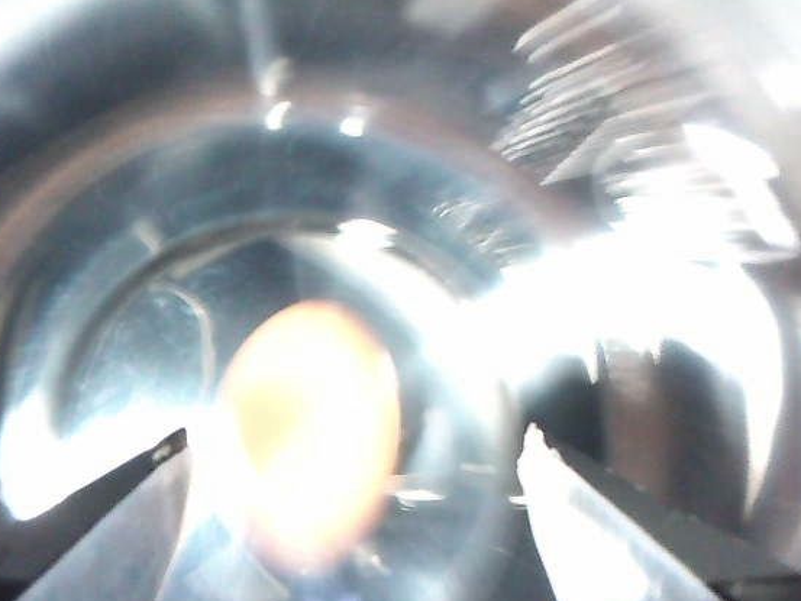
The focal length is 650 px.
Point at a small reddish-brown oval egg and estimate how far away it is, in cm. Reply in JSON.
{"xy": [309, 429], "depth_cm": 20.0}
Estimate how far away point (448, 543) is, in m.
0.198
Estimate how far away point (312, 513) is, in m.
0.197
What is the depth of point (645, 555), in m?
0.088
